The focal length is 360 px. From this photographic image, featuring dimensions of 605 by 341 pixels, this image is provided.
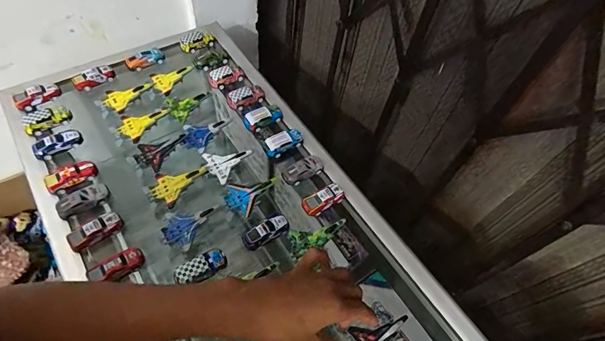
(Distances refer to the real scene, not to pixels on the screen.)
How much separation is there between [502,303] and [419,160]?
36.0 cm

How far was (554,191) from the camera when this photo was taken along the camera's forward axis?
0.548 meters

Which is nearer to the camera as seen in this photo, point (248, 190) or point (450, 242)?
point (248, 190)

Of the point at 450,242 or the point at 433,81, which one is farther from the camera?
the point at 450,242

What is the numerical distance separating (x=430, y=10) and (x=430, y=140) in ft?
0.965

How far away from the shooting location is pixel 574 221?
457 millimetres

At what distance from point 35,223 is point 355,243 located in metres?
0.762

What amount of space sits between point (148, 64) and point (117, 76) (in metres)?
0.060

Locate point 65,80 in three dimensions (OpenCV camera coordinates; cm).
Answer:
(-40.2, -15.2, 60.9)

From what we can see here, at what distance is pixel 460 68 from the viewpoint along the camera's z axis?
603 millimetres

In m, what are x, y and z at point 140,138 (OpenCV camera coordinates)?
(-0.249, -0.049, 0.550)

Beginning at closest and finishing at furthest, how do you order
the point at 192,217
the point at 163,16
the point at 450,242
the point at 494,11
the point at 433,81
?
1. the point at 192,217
2. the point at 494,11
3. the point at 433,81
4. the point at 163,16
5. the point at 450,242

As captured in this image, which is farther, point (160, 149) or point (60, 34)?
point (60, 34)

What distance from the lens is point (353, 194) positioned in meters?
0.542

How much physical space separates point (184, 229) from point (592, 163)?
542 millimetres

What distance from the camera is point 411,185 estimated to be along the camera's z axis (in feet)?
2.886

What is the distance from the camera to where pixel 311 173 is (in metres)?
0.532

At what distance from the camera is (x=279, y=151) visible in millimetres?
548

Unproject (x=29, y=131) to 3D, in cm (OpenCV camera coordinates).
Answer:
(-40.9, -5.8, 53.9)

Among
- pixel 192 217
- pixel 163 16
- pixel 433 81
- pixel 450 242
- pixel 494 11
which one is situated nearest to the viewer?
pixel 192 217

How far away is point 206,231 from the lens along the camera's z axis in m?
0.502

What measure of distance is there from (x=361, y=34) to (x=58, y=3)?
53.1 cm

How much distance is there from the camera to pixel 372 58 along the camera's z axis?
29.06 inches
